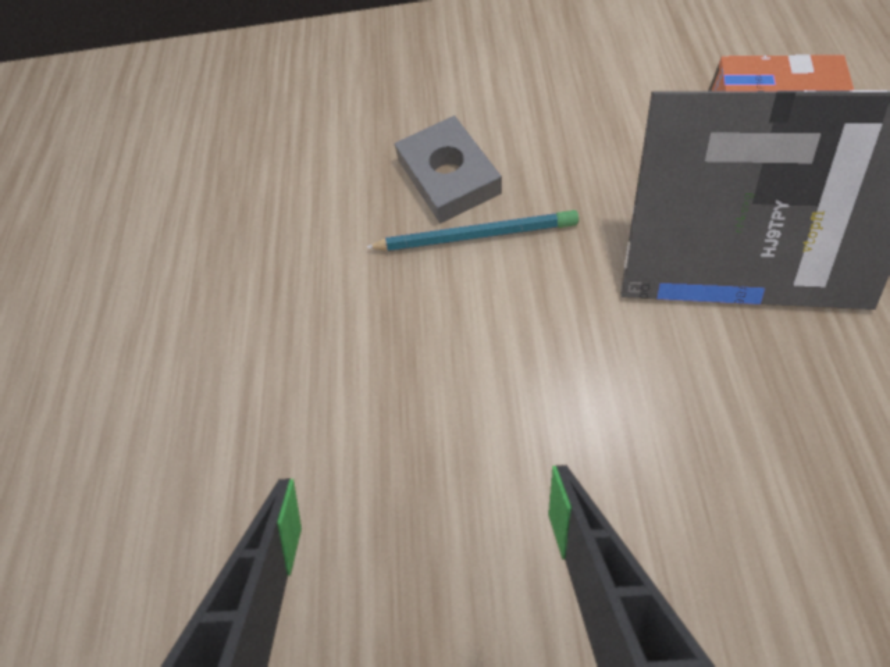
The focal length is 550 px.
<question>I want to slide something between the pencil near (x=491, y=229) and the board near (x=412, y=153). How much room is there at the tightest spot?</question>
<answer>about 8 millimetres</answer>
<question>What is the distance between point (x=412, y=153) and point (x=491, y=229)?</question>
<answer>about 74 millimetres</answer>
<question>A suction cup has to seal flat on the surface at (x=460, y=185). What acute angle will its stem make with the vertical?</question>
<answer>about 1 degree</answer>
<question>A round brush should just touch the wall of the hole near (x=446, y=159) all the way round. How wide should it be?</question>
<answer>about 22 millimetres</answer>
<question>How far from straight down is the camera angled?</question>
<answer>about 26 degrees</answer>
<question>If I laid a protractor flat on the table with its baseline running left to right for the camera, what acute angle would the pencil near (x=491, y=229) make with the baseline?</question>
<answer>about 6 degrees</answer>
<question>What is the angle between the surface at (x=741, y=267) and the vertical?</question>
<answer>about 35 degrees</answer>
